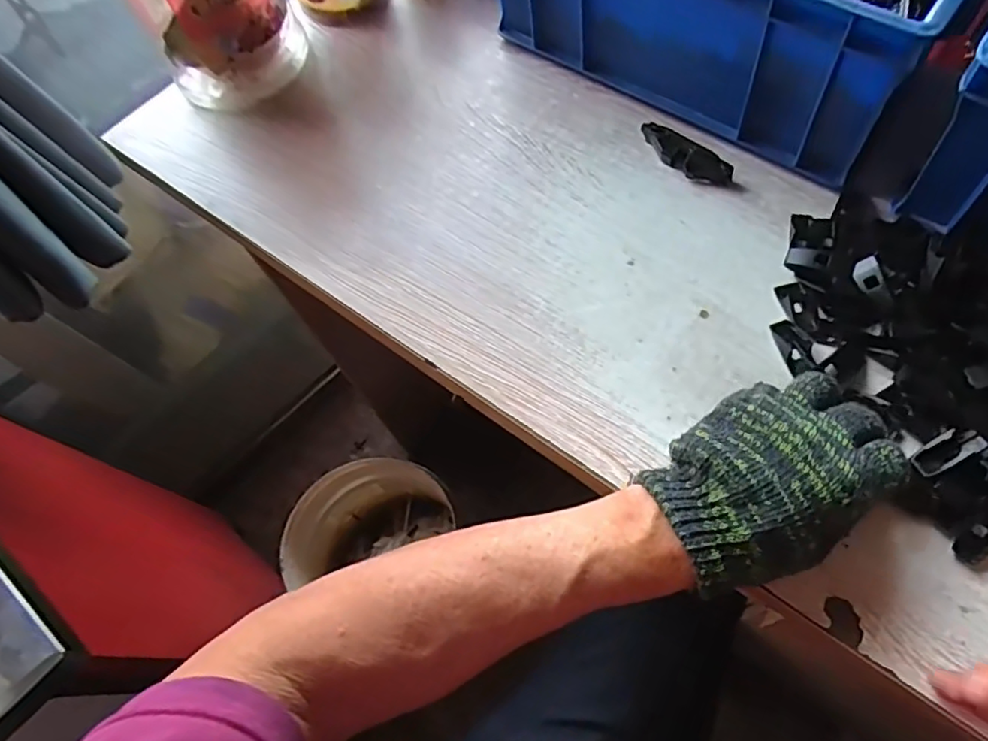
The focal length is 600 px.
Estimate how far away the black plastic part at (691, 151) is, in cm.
45.6
